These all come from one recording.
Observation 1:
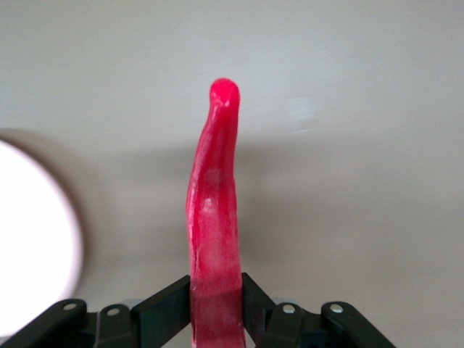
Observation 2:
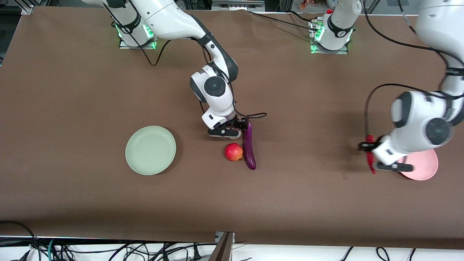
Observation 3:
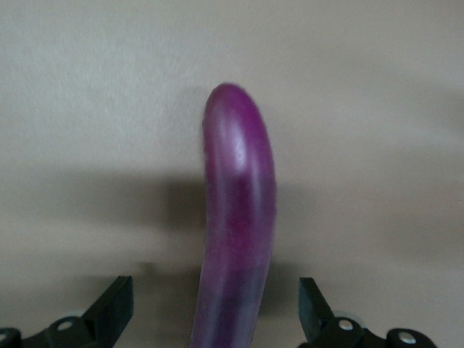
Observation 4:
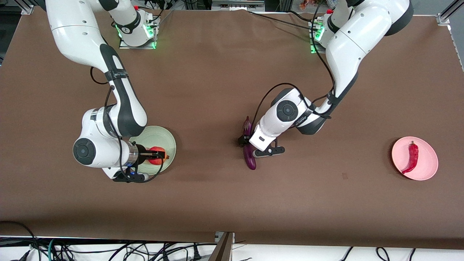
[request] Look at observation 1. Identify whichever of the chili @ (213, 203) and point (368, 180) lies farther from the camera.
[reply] The more distant is point (368, 180).
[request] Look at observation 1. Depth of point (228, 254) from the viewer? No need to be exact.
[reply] Somewhere near 13 cm.
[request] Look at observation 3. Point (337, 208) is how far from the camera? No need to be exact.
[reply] That's 20 cm.
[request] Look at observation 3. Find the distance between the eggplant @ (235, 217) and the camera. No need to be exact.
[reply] Somewhere near 13 cm.
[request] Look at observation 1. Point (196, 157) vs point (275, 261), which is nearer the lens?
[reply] That would be point (196, 157).
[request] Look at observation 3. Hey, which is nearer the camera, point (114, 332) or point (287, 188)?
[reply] The nearer one is point (114, 332).
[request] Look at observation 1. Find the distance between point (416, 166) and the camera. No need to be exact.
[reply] Depth: 25 cm.
